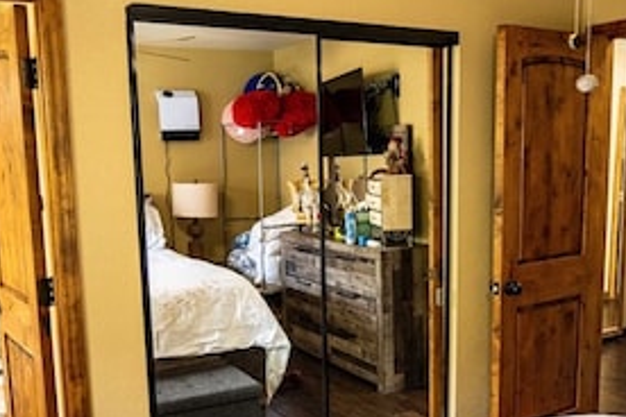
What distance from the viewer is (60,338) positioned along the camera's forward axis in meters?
2.39

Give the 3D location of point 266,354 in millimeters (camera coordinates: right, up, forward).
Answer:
(-216, -691, 3181)

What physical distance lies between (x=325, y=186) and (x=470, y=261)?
0.79m

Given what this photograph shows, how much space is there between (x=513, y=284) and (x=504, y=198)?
0.40m

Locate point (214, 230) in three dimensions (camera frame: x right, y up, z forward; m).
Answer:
(-0.42, -0.10, 2.92)

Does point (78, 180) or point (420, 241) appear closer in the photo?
point (78, 180)

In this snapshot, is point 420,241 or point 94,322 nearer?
point 94,322

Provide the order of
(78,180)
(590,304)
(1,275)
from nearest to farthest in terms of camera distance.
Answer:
(78,180), (1,275), (590,304)

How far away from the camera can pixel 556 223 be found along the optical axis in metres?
3.29

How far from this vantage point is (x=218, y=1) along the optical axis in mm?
2609

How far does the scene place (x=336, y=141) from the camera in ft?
10.5

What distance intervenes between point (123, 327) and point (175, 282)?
0.35 meters

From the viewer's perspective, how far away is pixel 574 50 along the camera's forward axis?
3318 mm

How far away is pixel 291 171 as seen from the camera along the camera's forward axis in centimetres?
307

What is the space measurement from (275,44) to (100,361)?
4.80 ft

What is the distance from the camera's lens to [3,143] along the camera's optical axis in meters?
2.67

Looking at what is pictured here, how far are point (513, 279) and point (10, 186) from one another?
2163 millimetres

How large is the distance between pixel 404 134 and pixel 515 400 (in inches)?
54.5

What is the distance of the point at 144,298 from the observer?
252cm

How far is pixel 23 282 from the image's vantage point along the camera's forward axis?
2.57 metres

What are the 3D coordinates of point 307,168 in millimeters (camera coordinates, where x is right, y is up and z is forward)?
(-24, 168, 3094)

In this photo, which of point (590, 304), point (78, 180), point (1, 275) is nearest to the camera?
point (78, 180)
